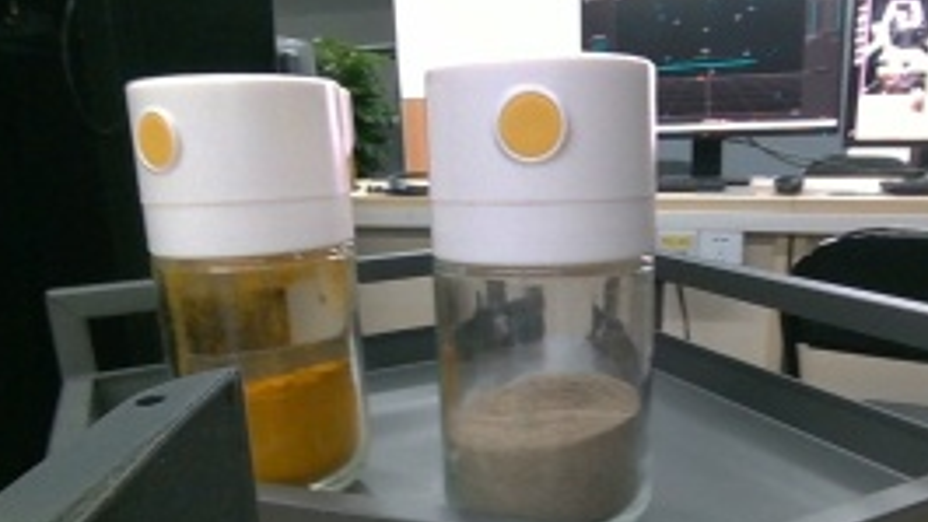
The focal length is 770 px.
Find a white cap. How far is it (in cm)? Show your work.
Location: (239, 134)
Edge pixels: (138, 169), (344, 158)
Apparent span = √((344 − 138)² + (169 − 158)²) = 206 px
Actual span ≈ 5.9 cm
Distance = focal length × actual span / apparent span = 770 × 5.9 / 206 = 22.1 cm
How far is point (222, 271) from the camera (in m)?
0.220
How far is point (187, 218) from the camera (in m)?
0.215
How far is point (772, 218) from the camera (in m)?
1.483
